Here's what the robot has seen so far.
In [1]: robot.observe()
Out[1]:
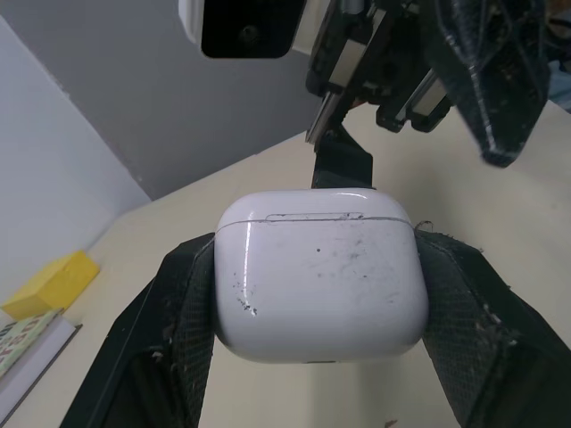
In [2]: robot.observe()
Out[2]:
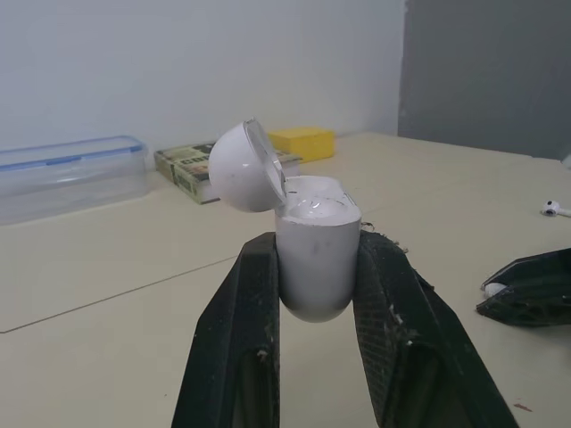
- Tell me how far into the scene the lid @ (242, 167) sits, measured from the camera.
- About 0.073 metres
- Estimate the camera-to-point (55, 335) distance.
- About 0.231 metres
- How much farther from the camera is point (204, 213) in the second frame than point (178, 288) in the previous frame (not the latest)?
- 0.359 metres
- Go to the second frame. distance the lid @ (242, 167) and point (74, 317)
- About 0.241 metres
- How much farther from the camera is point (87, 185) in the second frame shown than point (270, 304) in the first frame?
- 0.373 metres
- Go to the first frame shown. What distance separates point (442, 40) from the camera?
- About 0.074 metres
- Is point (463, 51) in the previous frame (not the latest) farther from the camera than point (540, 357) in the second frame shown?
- No
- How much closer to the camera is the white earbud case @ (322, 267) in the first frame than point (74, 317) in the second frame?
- 0.170 metres
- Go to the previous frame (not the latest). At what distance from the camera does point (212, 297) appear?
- About 0.081 metres
